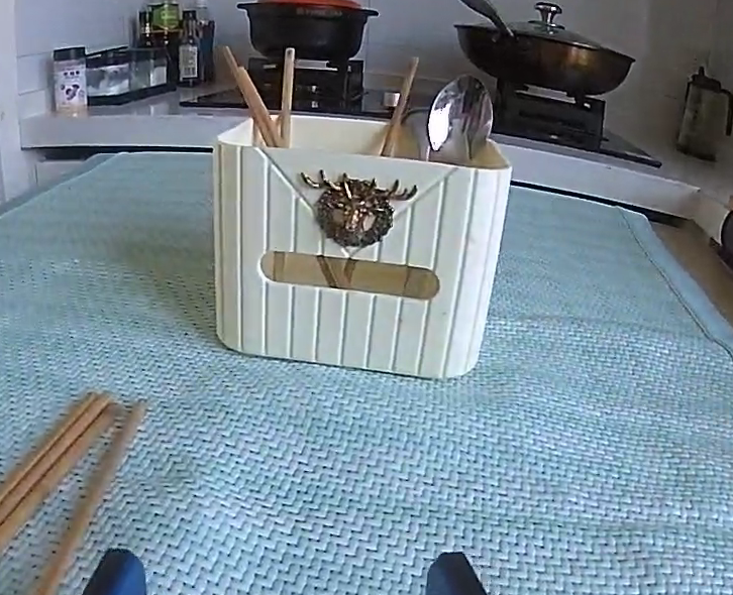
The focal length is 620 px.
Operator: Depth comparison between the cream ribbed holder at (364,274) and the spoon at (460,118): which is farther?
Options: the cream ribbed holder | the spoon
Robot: the spoon
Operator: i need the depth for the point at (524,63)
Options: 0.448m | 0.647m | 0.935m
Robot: 0.935m
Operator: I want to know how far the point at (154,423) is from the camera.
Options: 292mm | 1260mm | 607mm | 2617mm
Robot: 292mm
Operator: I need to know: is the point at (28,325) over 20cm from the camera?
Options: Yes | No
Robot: Yes
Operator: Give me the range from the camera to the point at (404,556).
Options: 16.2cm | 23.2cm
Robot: 23.2cm
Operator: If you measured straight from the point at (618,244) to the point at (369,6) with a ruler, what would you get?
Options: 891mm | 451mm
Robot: 891mm
